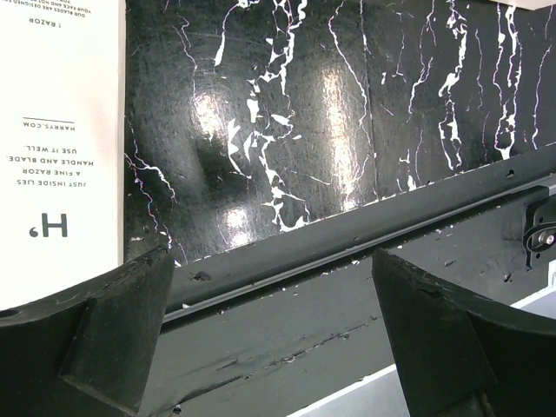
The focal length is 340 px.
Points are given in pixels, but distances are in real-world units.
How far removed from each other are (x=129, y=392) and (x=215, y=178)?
0.454 feet

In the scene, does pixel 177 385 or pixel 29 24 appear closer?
pixel 29 24

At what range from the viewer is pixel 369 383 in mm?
313

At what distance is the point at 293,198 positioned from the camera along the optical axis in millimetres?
241

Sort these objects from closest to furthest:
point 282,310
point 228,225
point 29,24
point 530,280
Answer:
point 29,24, point 228,225, point 282,310, point 530,280

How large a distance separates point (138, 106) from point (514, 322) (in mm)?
196

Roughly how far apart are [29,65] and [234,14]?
110mm

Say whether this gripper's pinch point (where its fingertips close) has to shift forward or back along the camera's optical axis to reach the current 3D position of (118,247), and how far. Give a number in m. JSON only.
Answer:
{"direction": "forward", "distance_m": 0.028}

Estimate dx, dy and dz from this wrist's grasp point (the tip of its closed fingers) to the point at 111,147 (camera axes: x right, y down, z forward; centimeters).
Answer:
(-7.8, -5.0, 1.2)

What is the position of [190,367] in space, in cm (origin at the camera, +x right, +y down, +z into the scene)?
(-6.4, 11.3, 24.5)

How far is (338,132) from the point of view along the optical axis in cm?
24.0

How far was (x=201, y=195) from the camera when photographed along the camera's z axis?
0.715ft

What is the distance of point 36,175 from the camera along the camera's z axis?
0.15m

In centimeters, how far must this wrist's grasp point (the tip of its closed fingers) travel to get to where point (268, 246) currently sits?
10.0

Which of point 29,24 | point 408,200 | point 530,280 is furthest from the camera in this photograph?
point 530,280

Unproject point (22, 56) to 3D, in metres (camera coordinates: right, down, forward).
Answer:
(-0.108, -0.065, 0.141)

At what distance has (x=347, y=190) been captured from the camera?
0.835 ft

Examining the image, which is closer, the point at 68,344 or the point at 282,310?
the point at 68,344

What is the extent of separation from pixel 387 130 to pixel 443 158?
2.44 inches

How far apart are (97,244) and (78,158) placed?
0.04 m

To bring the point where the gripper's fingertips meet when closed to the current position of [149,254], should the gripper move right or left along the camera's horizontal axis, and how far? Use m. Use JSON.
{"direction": "left", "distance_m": 0.047}

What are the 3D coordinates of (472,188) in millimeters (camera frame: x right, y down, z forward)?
(181, -21, 315)

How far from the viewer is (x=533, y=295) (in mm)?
367

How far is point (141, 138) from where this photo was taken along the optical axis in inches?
7.75

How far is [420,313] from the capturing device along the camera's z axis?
10.1cm

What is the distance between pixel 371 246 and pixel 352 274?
2.9cm

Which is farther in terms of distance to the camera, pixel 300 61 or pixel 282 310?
pixel 282 310
